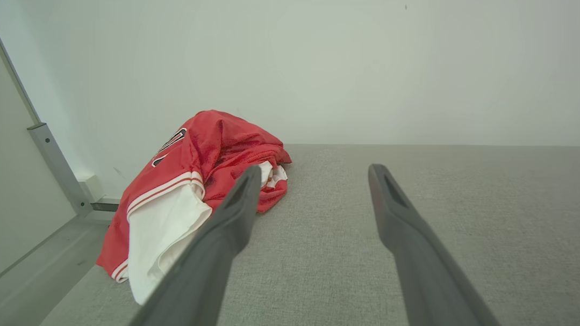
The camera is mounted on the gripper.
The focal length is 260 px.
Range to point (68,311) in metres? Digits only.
0.280

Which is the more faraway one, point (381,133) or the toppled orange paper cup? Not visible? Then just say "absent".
absent

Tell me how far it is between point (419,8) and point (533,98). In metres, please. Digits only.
0.339

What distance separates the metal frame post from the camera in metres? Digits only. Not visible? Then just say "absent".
0.853

